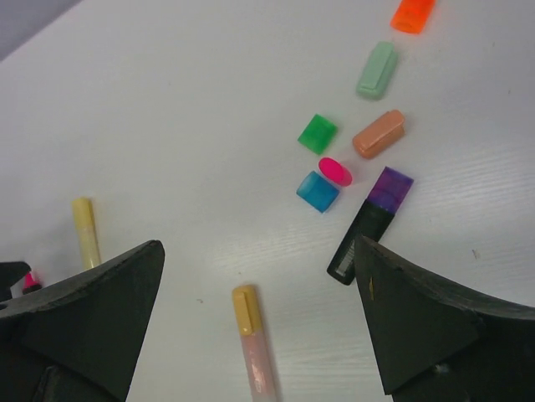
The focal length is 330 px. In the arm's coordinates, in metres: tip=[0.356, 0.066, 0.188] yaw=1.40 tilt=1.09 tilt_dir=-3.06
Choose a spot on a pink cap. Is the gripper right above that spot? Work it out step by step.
Pink cap: pixel (333, 171)
Where the gripper would land: (341, 250)
Offset right in the image ~ 0.002 m
Offset up in the image ~ 0.064 m
Image right, in the arm's axes = (cos(yaw), sin(yaw)) = (cos(1.40), sin(1.40)) = (0.170, 0.985)
Image up, in the arm's axes = (-sin(yaw), cos(yaw)) = (-0.985, 0.170)
Move = offset right * image right + offset up * image up = 0.002 * (0.170, 0.985) + 0.064 * (-0.985, 0.170) = (-0.063, 0.013) m
Target = tip + move = (0.356, 0.066) + (-0.063, 0.013) = (0.293, 0.079) m
Length of the move = sqrt((-0.063)**2 + 0.013**2) = 0.064 m
Lined up (within 0.02 m)? 0.064 >= 0.02, so no
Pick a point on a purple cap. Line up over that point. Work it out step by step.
Purple cap: pixel (390, 188)
Where the gripper would land: (341, 250)
Offset right in the image ~ 0.044 m
Offset up in the image ~ 0.048 m
Image right, in the arm's axes = (cos(yaw), sin(yaw)) = (cos(1.40), sin(1.40)) = (0.170, 0.985)
Image up, in the arm's axes = (-sin(yaw), cos(yaw)) = (-0.985, 0.170)
Move = offset right * image right + offset up * image up = 0.044 * (0.170, 0.985) + 0.048 * (-0.985, 0.170) = (-0.040, 0.051) m
Target = tip + move = (0.356, 0.066) + (-0.040, 0.051) = (0.316, 0.117) m
Length of the move = sqrt((-0.040)**2 + 0.051**2) = 0.065 m
Lined up already (within 0.02 m)? 0.065 >= 0.02, so no
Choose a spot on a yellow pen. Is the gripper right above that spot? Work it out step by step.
Yellow pen: pixel (244, 295)
Where the gripper would land: (341, 250)
Offset right in the image ~ -0.093 m
Offset up in the image ~ -0.041 m
Image right, in the arm's axes = (cos(yaw), sin(yaw)) = (cos(1.40), sin(1.40)) = (0.170, 0.985)
Image up, in the arm's axes = (-sin(yaw), cos(yaw)) = (-0.985, 0.170)
Move = offset right * image right + offset up * image up = -0.093 * (0.170, 0.985) + (-0.041) * (-0.985, 0.170) = (0.025, -0.099) m
Target = tip + move = (0.356, 0.066) + (0.025, -0.099) = (0.381, -0.033) m
Length of the move = sqrt(0.025**2 + (-0.099)**2) = 0.102 m
Lined up (within 0.02 m)? 0.102 >= 0.02, so no
